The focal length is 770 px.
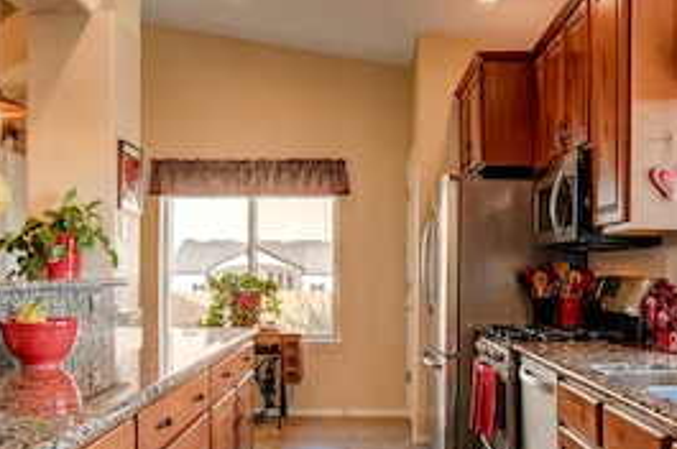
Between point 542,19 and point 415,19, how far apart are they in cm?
85

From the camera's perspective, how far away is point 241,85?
652 centimetres

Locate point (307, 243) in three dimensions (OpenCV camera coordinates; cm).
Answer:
(-25, 17, 657)

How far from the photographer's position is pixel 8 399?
6.32 ft

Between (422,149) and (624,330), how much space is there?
7.56 ft

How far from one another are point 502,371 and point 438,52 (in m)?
2.78

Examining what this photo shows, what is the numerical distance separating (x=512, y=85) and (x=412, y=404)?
2445mm

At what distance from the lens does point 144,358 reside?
111 inches

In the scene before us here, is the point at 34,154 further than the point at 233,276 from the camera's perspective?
No

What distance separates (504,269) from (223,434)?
6.08 feet

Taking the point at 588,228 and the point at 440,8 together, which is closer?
the point at 588,228

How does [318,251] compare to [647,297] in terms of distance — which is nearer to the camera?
[647,297]

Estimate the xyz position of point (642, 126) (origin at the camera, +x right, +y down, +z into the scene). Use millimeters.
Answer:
(1149, -367, 2886)

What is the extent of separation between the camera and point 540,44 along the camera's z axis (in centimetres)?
430

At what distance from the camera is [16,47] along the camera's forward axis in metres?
5.21

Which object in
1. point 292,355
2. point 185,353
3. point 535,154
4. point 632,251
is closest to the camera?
point 185,353

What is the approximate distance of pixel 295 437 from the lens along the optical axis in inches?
221

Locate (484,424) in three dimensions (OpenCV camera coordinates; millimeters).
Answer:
(698, 958, 3615)

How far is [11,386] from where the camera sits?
2.13 m

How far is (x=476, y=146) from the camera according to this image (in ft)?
15.6

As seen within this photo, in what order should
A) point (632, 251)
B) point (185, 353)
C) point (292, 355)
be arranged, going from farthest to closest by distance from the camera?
point (292, 355)
point (632, 251)
point (185, 353)

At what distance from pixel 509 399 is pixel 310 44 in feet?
12.5

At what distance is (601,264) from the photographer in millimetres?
4118
